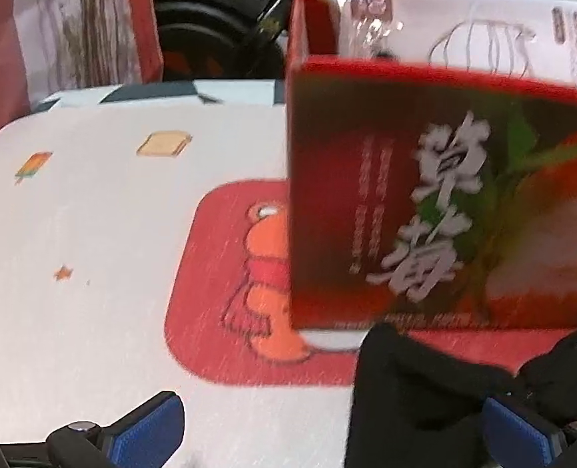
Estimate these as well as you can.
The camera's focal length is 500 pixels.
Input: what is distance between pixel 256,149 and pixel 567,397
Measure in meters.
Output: 0.292
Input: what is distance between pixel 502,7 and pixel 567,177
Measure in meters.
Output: 0.207
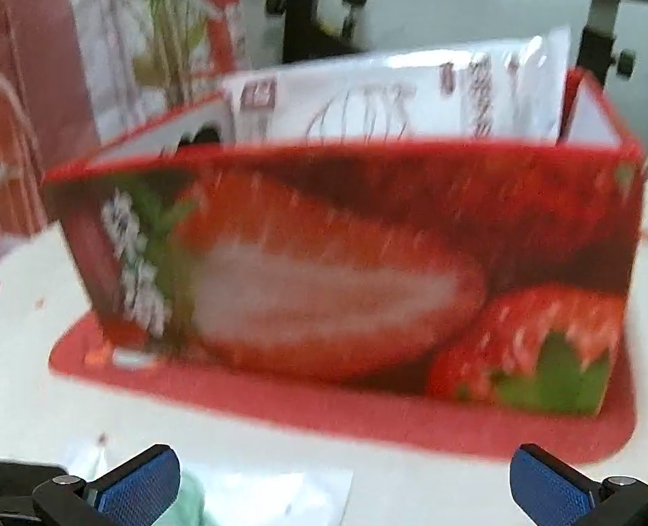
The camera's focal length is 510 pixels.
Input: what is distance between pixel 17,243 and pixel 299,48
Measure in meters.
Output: 0.683
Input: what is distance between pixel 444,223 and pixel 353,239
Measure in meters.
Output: 0.038
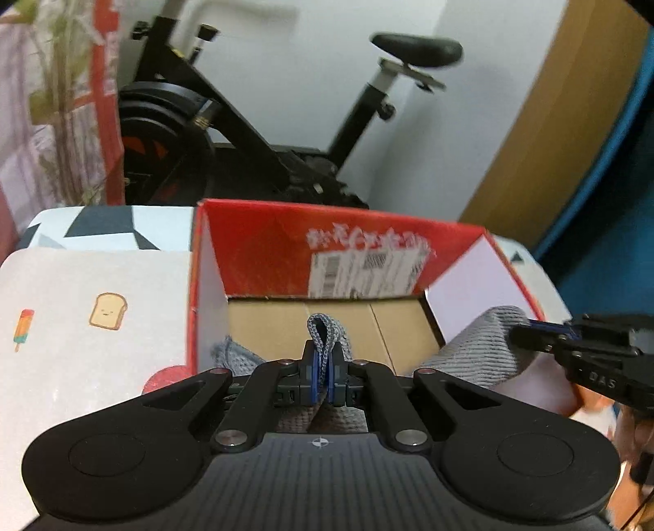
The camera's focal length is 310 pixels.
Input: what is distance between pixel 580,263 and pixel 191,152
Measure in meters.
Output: 1.083
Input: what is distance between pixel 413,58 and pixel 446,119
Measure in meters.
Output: 0.255
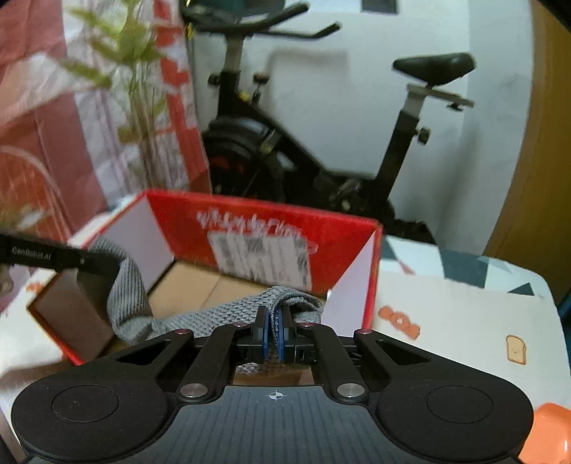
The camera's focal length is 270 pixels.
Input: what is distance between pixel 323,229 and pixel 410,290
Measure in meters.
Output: 0.170
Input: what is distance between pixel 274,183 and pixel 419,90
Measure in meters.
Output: 0.571
